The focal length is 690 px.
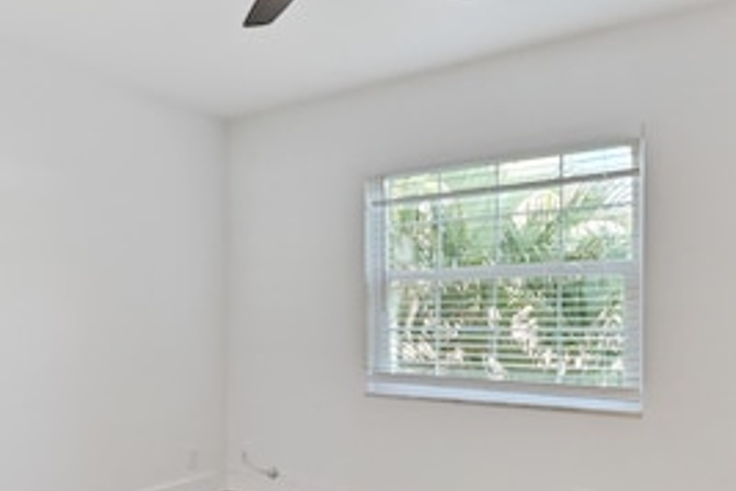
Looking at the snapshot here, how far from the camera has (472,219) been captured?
3.82m

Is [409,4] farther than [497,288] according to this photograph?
No

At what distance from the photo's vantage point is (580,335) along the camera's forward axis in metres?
3.52

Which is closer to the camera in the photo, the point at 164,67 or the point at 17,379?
the point at 17,379

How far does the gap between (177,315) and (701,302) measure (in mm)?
2552

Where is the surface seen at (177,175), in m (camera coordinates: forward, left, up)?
(4.08, 1.16, 0.42)

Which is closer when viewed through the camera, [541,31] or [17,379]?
[17,379]

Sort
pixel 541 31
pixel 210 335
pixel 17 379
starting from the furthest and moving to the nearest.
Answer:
1. pixel 210 335
2. pixel 541 31
3. pixel 17 379

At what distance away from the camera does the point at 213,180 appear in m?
4.38

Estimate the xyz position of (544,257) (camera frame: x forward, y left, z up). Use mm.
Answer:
(3618, -774, -85)

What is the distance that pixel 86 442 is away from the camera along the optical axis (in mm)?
3266

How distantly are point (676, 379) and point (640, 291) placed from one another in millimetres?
397

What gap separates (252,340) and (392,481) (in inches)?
47.5

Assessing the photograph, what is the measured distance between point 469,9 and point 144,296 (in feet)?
6.97

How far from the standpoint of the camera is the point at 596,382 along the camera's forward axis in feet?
11.4

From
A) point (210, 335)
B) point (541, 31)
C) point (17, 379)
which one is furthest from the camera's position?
point (210, 335)

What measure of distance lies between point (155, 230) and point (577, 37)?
89.9 inches

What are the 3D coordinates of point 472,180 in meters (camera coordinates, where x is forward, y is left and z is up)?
(3.83, -0.47, 0.30)

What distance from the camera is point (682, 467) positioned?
3.22 m

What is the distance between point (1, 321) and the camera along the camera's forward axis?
2.90 meters

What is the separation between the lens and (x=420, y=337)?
153 inches

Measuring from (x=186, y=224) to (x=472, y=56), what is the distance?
5.86ft

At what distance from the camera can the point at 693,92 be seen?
3387 mm
